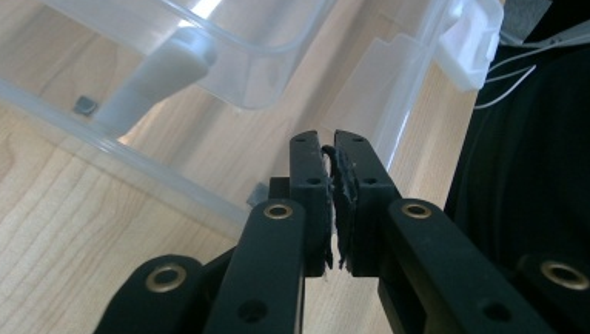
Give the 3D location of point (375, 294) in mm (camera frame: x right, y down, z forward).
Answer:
(49, 78, 203)

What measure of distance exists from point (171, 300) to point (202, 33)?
0.715 feet

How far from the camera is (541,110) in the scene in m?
0.278

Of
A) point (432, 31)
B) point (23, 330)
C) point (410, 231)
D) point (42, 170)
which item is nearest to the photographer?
point (410, 231)

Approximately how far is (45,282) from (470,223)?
0.937 ft

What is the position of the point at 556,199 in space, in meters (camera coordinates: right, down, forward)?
(0.186, 0.023, 0.232)

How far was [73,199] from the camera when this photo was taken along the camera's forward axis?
18.7 centimetres

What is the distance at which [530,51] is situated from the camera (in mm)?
337

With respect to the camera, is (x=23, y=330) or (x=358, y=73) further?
(x=358, y=73)

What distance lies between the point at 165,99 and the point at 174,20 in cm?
6.1

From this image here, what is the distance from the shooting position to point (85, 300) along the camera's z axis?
174 mm

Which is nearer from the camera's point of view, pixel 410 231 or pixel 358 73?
pixel 410 231

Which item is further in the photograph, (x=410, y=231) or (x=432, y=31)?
(x=432, y=31)

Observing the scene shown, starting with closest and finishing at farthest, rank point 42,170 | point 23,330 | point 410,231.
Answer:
point 410,231 < point 23,330 < point 42,170

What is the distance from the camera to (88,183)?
191 mm

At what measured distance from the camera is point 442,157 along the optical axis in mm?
245

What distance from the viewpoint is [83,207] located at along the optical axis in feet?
0.614

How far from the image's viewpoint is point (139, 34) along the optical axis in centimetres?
22.5

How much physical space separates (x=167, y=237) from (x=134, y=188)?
0.035m

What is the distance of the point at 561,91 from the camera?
0.278 m

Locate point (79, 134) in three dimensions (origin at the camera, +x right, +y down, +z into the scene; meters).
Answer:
(-0.127, -0.019, 0.198)

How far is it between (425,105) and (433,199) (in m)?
0.075
